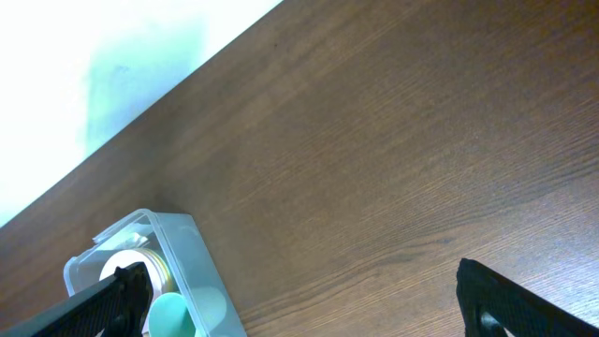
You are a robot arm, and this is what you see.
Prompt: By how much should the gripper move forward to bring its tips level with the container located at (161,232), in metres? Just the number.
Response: 0.252

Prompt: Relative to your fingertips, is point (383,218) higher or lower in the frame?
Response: higher

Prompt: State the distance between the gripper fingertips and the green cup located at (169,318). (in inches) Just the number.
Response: 15.3

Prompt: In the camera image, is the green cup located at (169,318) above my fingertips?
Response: no

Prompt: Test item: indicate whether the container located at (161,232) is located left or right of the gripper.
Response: left

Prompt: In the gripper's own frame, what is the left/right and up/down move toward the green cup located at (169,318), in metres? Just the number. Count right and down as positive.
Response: [-0.171, 0.279]

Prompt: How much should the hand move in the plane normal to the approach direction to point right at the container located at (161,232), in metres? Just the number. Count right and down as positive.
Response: [-0.179, 0.171]

